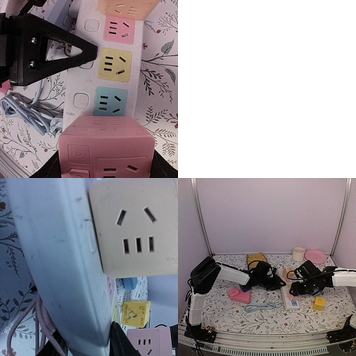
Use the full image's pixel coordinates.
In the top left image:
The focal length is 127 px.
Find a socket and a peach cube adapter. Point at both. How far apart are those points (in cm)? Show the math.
Socket: pixel (81, 83), depth ≈ 13.0 cm
Peach cube adapter: pixel (129, 7), depth ≈ 10.3 cm
Offset in the image plane ≈ 8.7 cm
Depth offset = 13.0 - 10.3 = 2.7 cm
Distance = sqrt(offset in the image plane^2 + depth offset^2) = sqrt(8.7^2 + 2.7^2) = 9.1 cm
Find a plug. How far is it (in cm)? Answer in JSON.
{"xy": [107, 148], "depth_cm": 6.6}
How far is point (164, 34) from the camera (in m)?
0.178
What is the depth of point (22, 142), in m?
0.240
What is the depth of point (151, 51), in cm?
18.3
